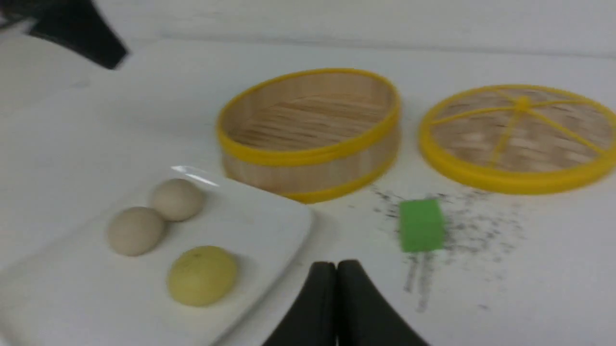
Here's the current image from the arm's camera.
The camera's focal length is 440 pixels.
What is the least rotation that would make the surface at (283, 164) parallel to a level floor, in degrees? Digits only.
87

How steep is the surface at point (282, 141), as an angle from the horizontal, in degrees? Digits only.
1

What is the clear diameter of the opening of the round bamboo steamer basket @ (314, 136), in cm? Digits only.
22

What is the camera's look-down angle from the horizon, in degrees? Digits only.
34

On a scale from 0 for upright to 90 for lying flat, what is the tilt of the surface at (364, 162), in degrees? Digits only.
2

